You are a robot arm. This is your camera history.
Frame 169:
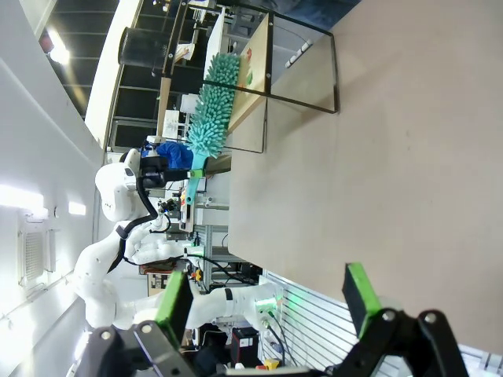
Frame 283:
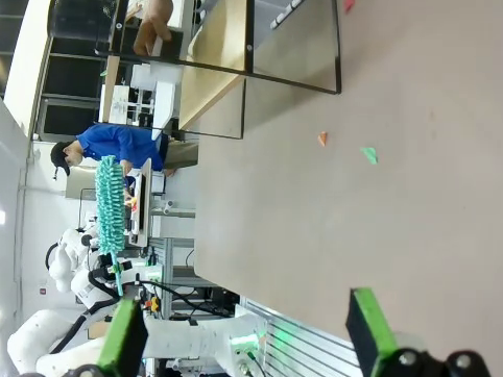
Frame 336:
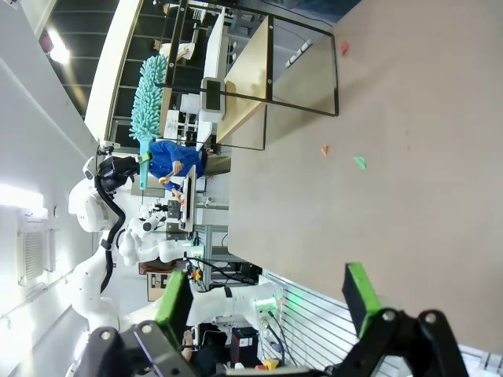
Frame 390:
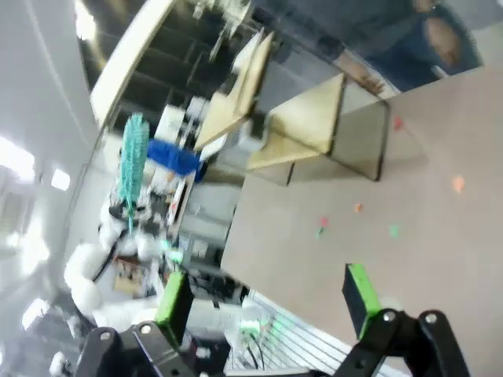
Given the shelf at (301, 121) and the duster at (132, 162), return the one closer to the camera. shelf
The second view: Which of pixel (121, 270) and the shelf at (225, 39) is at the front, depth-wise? shelf at (225, 39)
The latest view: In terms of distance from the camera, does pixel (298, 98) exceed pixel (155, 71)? No.
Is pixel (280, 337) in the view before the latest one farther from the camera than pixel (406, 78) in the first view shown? Yes.
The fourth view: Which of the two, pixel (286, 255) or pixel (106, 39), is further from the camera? pixel (106, 39)
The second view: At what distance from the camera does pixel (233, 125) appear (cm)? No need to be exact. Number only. 98
